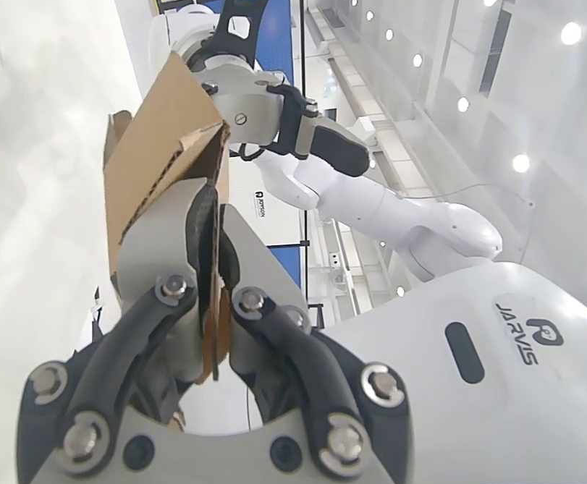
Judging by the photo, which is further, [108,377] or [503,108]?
[503,108]

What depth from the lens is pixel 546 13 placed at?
399.8 centimetres

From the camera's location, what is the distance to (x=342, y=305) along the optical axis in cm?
562.3

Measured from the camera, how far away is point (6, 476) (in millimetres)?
259

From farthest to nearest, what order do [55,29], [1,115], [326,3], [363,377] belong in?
[326,3] → [55,29] → [1,115] → [363,377]

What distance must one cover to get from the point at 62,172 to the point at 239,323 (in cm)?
39.2

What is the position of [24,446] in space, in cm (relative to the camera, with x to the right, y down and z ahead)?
(-4.8, 3.8, 5.5)

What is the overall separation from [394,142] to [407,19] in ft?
6.701

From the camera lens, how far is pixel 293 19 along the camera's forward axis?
2881 mm

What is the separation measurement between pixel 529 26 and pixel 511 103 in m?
0.896

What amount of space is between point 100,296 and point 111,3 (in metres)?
0.481

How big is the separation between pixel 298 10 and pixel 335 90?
4.103 m

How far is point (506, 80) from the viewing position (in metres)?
4.687

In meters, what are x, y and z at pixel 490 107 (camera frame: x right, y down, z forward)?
(2.606, -1.795, 4.986)

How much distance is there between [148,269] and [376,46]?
775.1 centimetres

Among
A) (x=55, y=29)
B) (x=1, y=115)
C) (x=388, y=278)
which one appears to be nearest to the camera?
(x=1, y=115)

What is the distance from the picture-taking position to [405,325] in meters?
0.482

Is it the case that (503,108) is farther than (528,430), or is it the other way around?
(503,108)

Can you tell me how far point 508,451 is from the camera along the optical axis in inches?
14.57

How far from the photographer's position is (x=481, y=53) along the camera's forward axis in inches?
192.23

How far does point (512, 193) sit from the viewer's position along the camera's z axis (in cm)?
495.0

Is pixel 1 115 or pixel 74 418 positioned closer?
pixel 74 418

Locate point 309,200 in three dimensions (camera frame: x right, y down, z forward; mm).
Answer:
(24, -66, 557)
